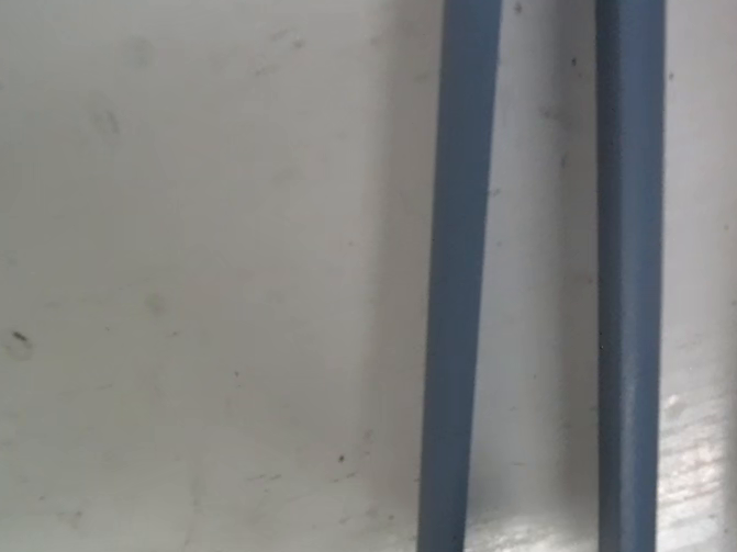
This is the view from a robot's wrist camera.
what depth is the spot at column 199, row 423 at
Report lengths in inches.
5 inches
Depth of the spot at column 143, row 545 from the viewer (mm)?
127 millimeters
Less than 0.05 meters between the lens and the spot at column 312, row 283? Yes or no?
No
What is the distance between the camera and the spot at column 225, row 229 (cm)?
11 centimeters
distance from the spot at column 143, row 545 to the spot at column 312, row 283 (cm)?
5 centimeters
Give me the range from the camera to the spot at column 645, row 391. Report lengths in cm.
10 centimeters
